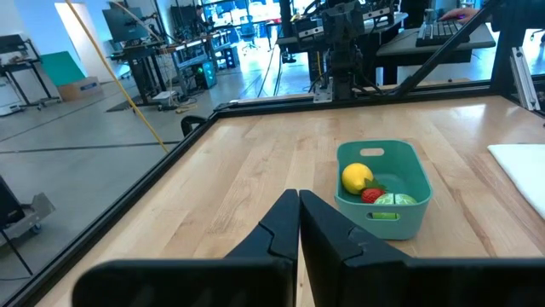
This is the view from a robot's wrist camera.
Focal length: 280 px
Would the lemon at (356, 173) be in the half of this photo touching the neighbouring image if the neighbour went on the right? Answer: Yes.
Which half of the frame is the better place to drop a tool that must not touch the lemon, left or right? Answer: Left.
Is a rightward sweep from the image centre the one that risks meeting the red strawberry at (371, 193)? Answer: Yes.
